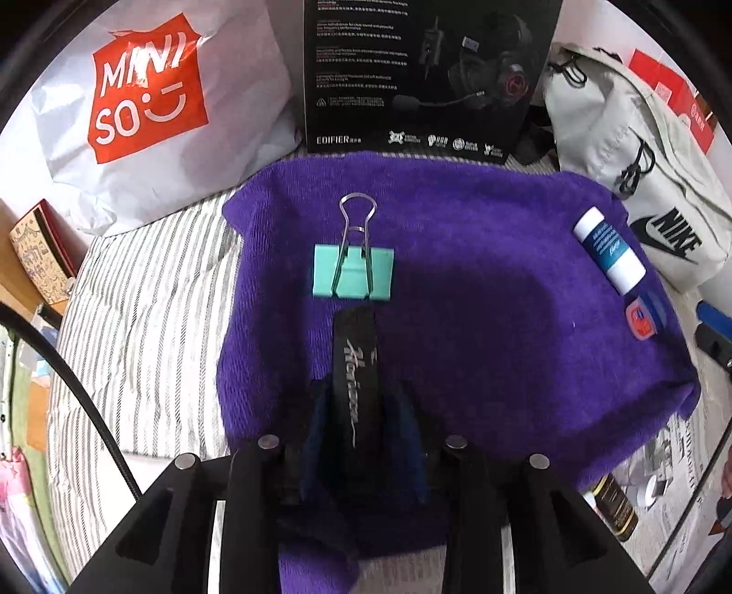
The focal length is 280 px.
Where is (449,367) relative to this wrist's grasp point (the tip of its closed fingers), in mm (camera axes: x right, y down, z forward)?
(45, -10, 5)

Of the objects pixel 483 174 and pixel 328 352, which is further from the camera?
pixel 483 174

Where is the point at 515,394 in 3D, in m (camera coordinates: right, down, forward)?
(0.083, 0.041, 0.130)

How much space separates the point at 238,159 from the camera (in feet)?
0.572

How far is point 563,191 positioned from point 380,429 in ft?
0.794

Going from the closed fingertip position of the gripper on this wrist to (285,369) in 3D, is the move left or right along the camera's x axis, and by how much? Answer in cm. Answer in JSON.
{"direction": "left", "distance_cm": 3.3}

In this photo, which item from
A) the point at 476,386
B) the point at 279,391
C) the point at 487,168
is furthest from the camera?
the point at 487,168

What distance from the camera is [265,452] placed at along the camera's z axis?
2.84 inches

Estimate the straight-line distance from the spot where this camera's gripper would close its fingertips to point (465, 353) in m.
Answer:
0.057

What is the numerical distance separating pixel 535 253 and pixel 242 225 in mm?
203

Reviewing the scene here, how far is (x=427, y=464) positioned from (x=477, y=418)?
65 mm

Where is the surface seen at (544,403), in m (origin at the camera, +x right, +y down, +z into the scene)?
(0.102, 0.048, 0.128)

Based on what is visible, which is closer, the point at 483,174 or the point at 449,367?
the point at 449,367

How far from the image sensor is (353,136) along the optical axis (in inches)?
8.30

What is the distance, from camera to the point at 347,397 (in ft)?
0.371

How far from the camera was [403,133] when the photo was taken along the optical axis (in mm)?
211

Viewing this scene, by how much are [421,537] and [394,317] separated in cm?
11.2

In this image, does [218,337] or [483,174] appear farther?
[483,174]

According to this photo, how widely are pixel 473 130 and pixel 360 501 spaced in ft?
0.974

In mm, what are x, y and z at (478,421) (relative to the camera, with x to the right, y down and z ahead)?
(58, 51, 123)

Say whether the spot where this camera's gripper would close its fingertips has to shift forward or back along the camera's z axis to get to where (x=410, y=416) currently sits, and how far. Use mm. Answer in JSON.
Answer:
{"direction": "back", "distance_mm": 36}

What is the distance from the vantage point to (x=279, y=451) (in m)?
0.073

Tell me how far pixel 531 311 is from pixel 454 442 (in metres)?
0.119

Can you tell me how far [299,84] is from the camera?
0.165 m

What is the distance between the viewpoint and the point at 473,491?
0.057 m

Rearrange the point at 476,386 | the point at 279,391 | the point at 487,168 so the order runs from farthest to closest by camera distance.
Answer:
the point at 487,168 > the point at 476,386 > the point at 279,391

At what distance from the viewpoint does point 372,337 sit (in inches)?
5.04
